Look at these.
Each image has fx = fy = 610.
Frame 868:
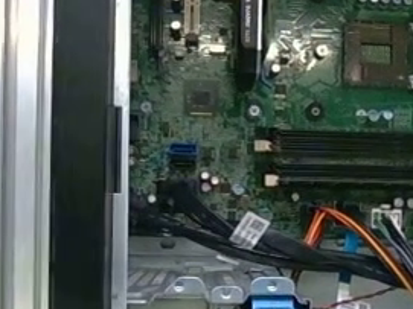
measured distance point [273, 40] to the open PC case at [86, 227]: 21.4 centimetres
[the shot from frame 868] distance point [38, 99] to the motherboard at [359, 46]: 20.6 centimetres
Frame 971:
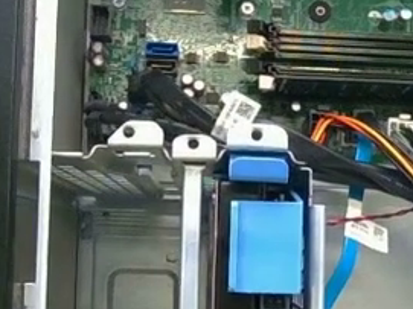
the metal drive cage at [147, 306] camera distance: 31.9 centimetres
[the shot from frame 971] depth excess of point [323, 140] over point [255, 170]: 12.4 centimetres
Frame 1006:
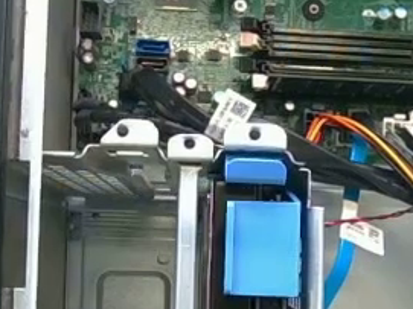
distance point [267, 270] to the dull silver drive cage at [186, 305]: 2.4 centimetres
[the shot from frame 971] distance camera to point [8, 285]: 15.3 centimetres
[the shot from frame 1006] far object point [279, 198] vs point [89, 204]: point [89, 204]
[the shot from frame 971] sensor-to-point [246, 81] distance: 32.0 centimetres
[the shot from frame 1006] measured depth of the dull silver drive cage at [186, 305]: 16.4 centimetres
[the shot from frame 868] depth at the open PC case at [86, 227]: 21.6 centimetres
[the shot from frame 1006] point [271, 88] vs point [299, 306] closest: point [299, 306]
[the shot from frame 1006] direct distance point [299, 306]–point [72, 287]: 17.3 centimetres
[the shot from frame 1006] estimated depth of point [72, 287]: 31.2 centimetres
